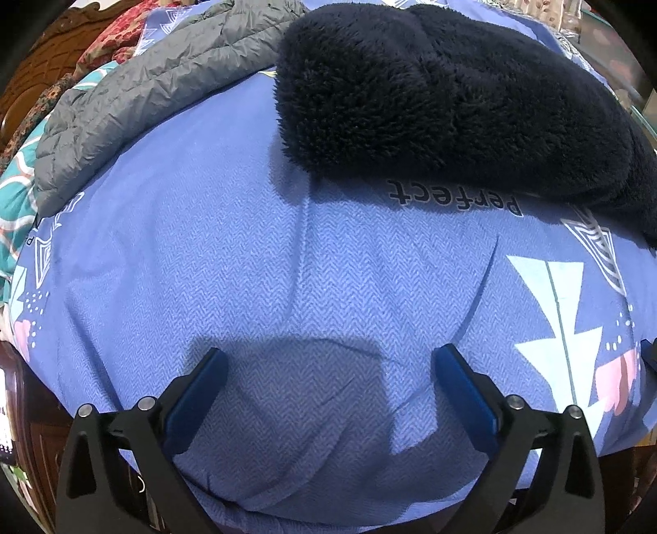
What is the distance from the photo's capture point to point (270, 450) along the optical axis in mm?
91

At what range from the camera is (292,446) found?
3.62 inches

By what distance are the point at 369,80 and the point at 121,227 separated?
20.3cm

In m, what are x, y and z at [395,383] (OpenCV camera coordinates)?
(0.029, 0.045, 0.101)

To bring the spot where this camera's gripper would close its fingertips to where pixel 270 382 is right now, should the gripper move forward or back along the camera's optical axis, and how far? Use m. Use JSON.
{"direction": "back", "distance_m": 0.027}

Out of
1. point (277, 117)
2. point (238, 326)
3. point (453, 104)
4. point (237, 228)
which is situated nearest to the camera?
point (453, 104)

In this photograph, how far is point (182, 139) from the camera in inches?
7.51

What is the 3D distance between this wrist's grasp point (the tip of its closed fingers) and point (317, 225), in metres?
0.064

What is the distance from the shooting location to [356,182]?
14.4cm

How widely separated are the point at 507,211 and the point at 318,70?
5.64 inches

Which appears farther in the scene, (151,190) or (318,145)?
(151,190)

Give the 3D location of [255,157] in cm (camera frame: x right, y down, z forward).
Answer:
(-5.3, -8.8, 16.3)

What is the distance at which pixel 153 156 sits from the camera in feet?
0.611

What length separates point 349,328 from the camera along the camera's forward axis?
4.39 inches

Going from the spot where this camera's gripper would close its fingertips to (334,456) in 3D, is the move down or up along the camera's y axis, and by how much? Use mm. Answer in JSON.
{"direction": "down", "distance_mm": 41}

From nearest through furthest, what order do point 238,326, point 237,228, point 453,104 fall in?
point 453,104
point 238,326
point 237,228

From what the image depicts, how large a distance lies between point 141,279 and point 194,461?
11.3cm

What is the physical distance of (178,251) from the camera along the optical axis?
0.135m

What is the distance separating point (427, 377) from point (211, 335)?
10.4 cm

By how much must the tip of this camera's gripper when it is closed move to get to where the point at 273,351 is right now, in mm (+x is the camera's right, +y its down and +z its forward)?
(-24, -2, -21)

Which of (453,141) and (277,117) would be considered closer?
(453,141)

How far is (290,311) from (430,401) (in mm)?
77

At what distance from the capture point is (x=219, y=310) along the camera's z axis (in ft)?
0.389

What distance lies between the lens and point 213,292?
123 millimetres

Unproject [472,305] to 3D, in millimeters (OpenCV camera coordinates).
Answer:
(73, 13, 112)

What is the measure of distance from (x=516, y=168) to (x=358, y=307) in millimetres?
112
